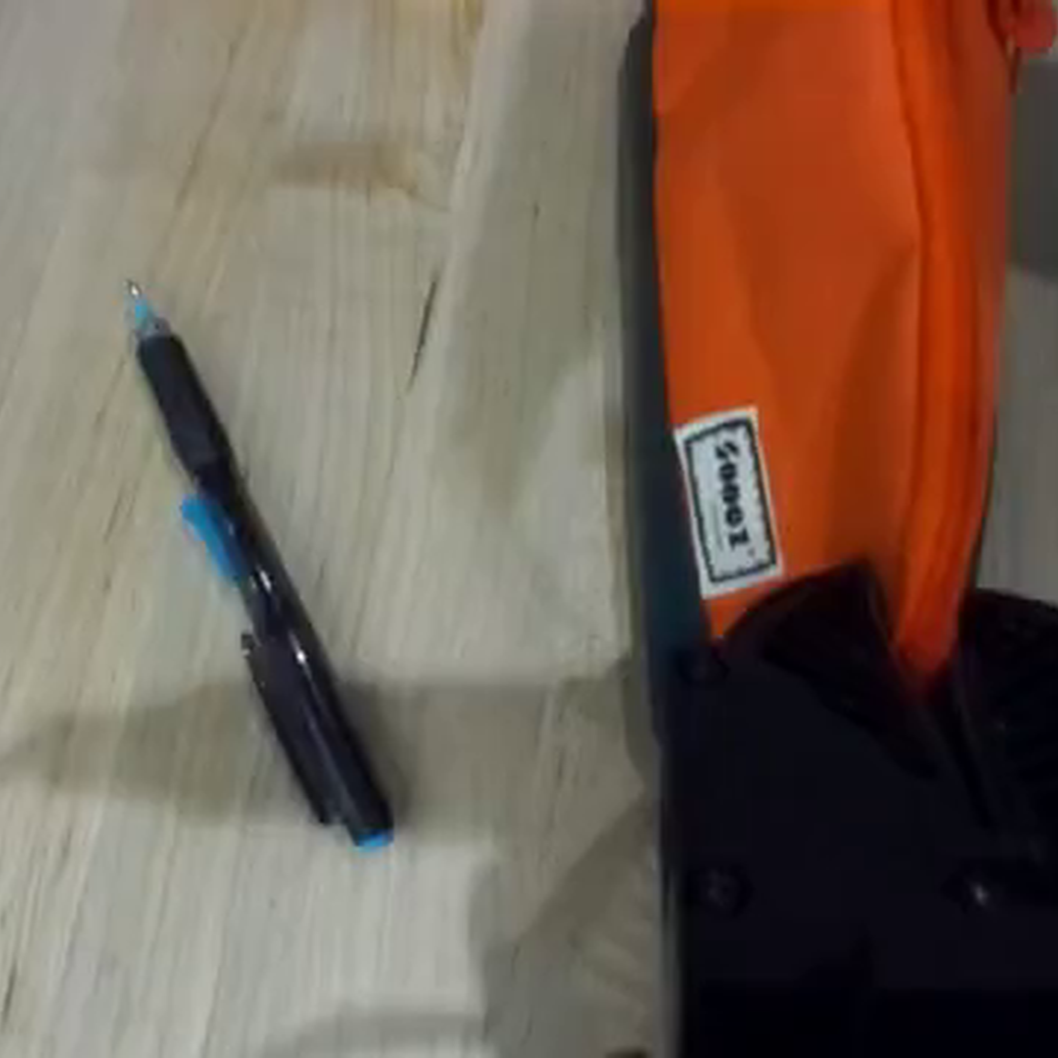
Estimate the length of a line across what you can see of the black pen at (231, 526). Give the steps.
Physical size ≈ 14.8 cm
Endpoints: (132, 283), (363, 848)
Apparent size = √((363 − 132)² + (848 − 283)²) = 610 px
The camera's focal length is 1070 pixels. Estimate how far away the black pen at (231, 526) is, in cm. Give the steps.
Depth = focal length × physical size ÷ apparent size = 1070 × 14.8 ÷ 610 = 26.0 cm
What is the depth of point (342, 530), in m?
0.25
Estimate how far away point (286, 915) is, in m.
0.23
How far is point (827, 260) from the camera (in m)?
0.20
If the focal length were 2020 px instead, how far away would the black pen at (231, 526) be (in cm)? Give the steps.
Depth = focal length × physical size ÷ apparent size = 2020 × 14.8 ÷ 610 = 49.0 cm
